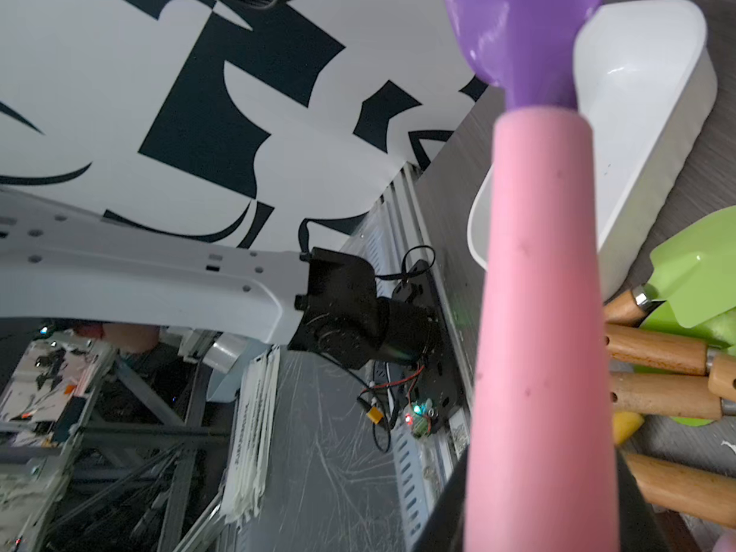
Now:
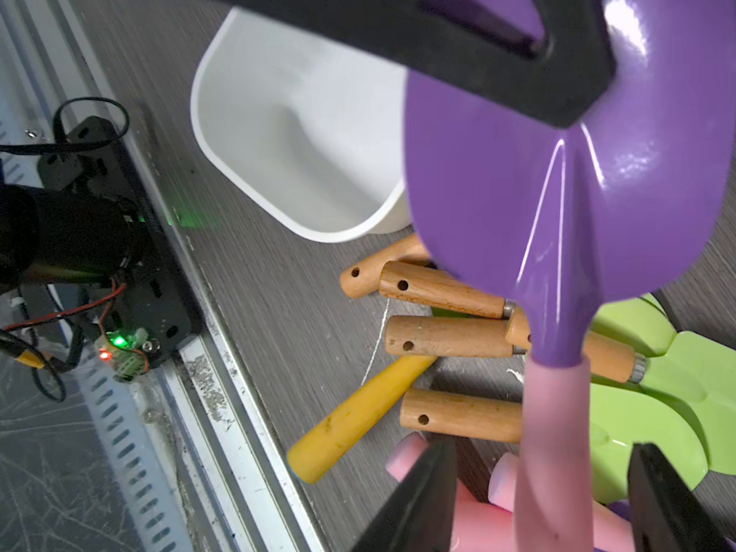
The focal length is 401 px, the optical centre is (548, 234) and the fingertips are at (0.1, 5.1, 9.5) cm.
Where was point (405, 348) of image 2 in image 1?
[611, 400]
